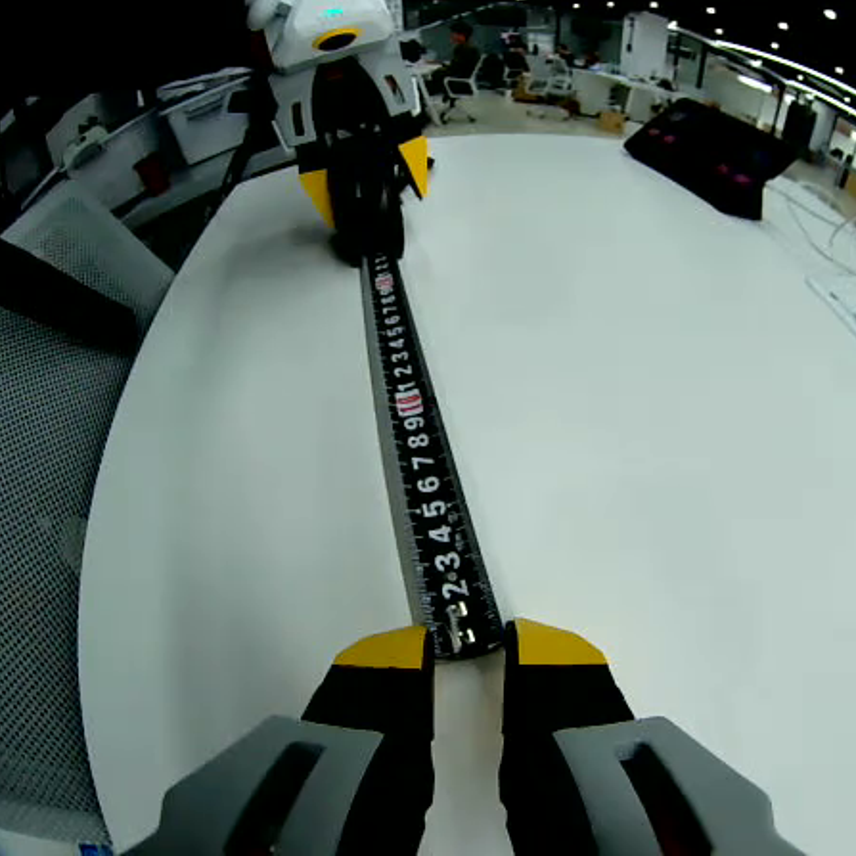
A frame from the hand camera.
Looking at the picture, what's the actual width of the tape measure? Answer in cm. Number only.
=> 2.7
